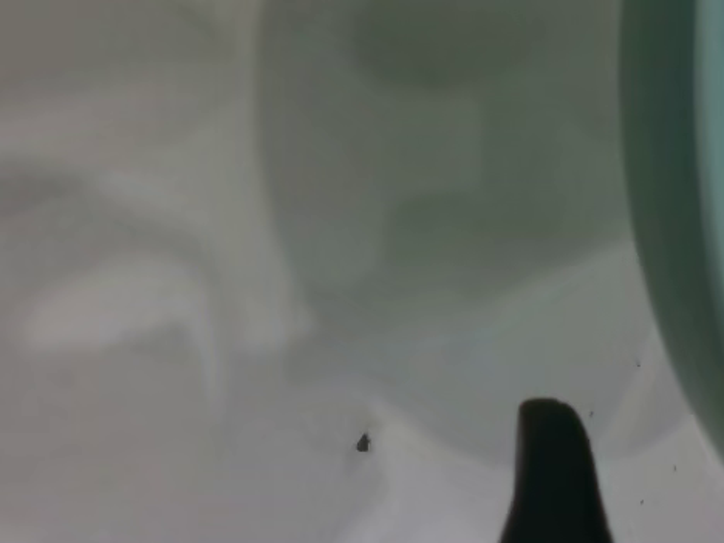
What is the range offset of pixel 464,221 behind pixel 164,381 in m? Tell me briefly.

Just about 0.040 meters.

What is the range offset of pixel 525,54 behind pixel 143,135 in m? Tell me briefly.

Just about 0.051 meters.

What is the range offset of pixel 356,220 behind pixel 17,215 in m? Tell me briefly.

Just about 0.038 meters.

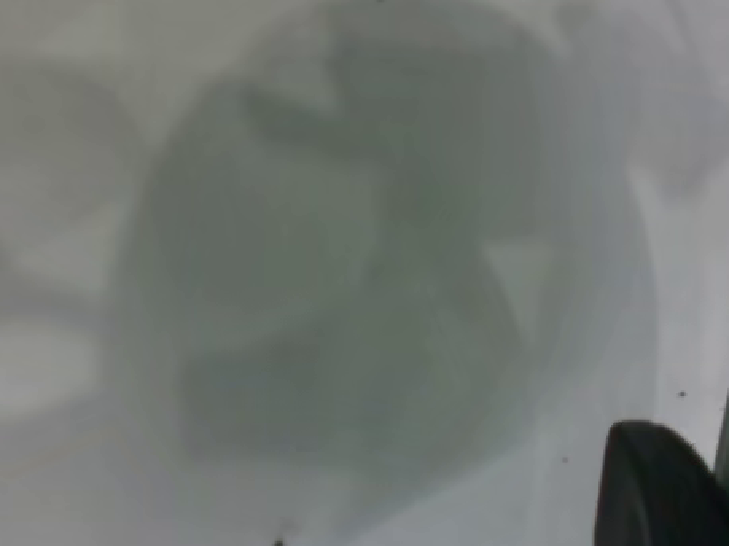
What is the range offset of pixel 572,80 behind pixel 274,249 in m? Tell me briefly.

Just about 0.055 meters.

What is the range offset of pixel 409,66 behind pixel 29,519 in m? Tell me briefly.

Just about 0.064 meters.

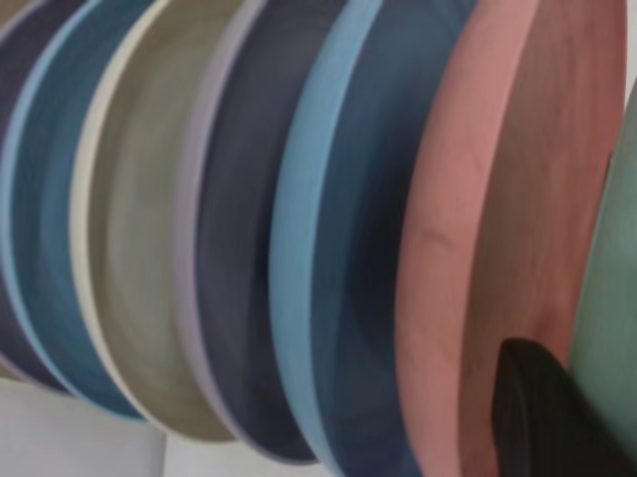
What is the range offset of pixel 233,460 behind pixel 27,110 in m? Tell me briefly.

Just about 0.174 meters.

